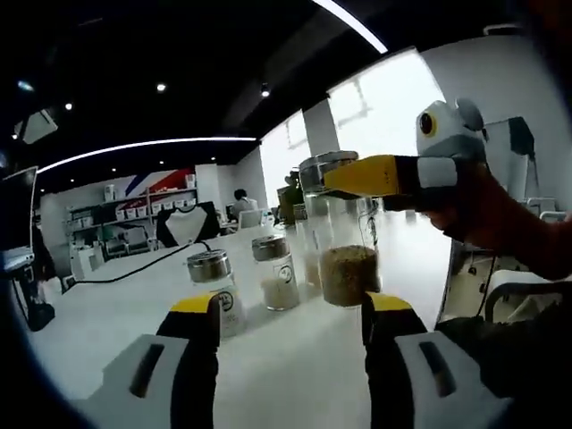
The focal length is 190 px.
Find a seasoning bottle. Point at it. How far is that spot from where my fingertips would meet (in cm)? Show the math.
Where the fingertips would meet: at (288, 286), depth ≈ 12.4 cm
Seasoning bottle: at (271, 250), depth ≈ 20.4 cm
Ahead = object depth - fingertip depth = 20.4 - 12.4 = 8.0 cm
Right of the fingertips ≈ -2.1 cm
Down from the fingertips ≈ -1.0 cm
Total distance = √(ahead² + right² + down²) = √(8.0² + (-2.1)² + (-1.0)²) = 8.3 cm
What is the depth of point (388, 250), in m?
0.343
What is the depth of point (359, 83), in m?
2.147
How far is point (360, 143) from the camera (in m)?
2.409
